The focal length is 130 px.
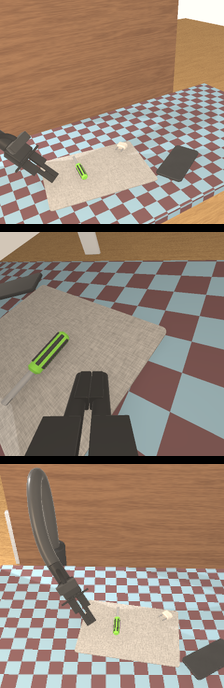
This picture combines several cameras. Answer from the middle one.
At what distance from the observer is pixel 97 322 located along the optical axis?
19.6 cm

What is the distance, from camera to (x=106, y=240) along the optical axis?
231.6 cm

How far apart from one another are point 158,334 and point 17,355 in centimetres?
20.8

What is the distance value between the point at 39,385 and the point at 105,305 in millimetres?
152

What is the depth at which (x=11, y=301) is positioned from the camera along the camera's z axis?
1.001 feet

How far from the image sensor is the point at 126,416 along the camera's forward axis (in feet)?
0.28

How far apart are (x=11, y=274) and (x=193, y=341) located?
1.758 feet

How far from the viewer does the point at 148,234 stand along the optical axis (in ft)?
6.62

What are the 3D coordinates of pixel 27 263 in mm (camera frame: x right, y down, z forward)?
(-286, -273, 428)

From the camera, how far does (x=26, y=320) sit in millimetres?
242

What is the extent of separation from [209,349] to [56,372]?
0.573ft

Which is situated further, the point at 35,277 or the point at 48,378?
the point at 35,277

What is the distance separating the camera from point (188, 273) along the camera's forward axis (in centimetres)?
21.3

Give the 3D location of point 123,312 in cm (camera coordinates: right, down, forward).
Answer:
(1.7, -4.8, 19.9)

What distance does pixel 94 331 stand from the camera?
0.19 meters

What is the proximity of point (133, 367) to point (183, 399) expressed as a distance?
5.3cm

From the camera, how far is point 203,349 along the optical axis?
14.3 centimetres

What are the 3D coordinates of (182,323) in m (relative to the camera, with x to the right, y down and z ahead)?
(0.085, -0.024, 0.166)

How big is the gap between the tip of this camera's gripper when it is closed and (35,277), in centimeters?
33.5

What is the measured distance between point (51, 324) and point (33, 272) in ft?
0.87

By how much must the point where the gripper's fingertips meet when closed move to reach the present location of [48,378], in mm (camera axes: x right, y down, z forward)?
(-60, 10, 27)
